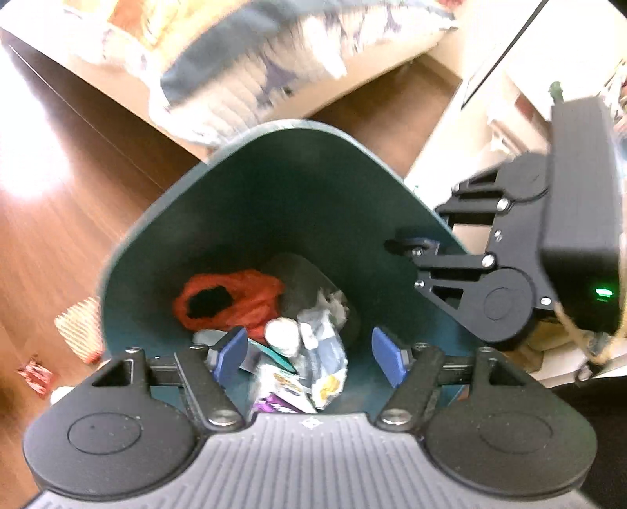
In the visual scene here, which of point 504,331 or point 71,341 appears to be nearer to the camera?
point 504,331

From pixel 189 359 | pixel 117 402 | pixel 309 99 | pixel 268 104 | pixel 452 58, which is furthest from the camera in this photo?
pixel 452 58

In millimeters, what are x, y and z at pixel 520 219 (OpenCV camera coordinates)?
(114, -22, 127)

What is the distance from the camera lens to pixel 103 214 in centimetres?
46.4

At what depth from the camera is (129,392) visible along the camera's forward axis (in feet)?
0.198

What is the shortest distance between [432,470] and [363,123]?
0.889 m

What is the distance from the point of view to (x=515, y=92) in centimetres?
29.0

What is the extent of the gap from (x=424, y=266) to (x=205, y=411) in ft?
0.510

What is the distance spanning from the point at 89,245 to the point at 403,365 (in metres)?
0.562

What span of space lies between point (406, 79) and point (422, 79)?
12.8 cm

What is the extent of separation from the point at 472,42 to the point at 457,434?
1.584 m

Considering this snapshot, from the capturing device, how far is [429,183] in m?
0.620

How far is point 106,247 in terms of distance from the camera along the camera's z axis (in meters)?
0.442

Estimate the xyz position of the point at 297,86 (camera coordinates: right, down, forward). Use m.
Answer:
(-0.014, -0.202, 0.295)

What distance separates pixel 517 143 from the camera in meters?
0.309

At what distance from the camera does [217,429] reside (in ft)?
0.181

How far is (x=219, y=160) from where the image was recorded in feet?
0.549

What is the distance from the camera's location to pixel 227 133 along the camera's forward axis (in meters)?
0.273

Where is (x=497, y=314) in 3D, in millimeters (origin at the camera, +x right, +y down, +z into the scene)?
(90, 26, 117)

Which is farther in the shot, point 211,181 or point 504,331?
point 211,181

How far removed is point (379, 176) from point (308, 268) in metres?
0.240

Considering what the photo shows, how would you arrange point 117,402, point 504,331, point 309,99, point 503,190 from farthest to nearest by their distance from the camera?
point 309,99 → point 503,190 → point 504,331 → point 117,402

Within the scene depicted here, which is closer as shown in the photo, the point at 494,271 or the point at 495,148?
the point at 494,271
